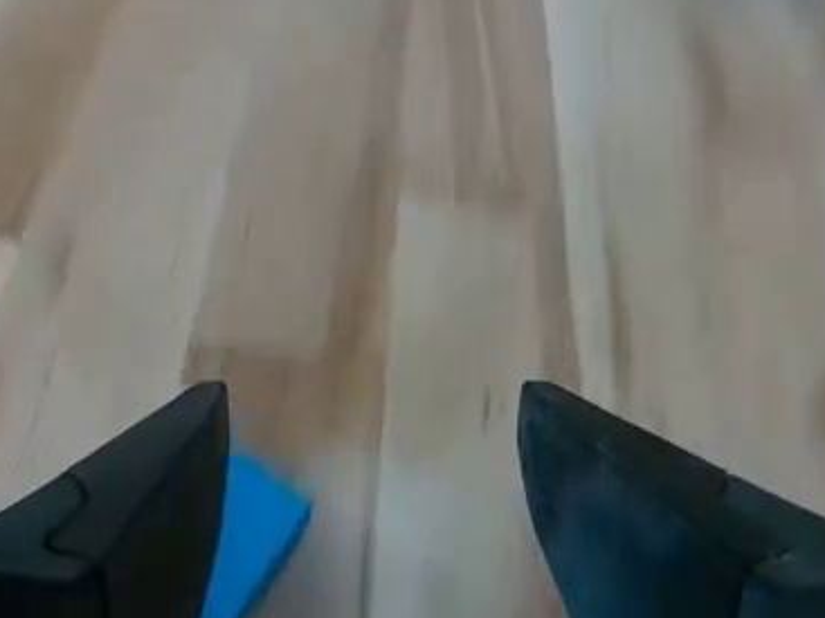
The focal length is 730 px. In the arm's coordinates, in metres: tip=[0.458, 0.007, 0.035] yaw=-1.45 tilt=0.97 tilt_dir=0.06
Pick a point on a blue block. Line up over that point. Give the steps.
Blue block: pixel (250, 558)
Where the gripper would land: (347, 511)
Error right in the picture ≈ -0.019 m
Error up in the picture ≈ -0.012 m
Picture right, in the arm's axes = (cos(yaw), sin(yaw)) = (cos(-1.45), sin(-1.45)) = (0.121, -0.993)
Picture up, in the arm's axes = (-sin(yaw), cos(yaw)) = (0.993, 0.121)
Move = error right × picture right + error up × picture up = -0.019 × (0.121, -0.993) + (-0.012) × (0.993, 0.121) = (-0.014, 0.017) m
Target = tip + move = (0.458, 0.007) + (-0.014, 0.017) = (0.444, 0.024) m
Length of the move = √((-0.014)² + 0.017²) = 0.022 m
Lined up before the move (within 0.02 m)? 0.022 ≥ 0.02, so no
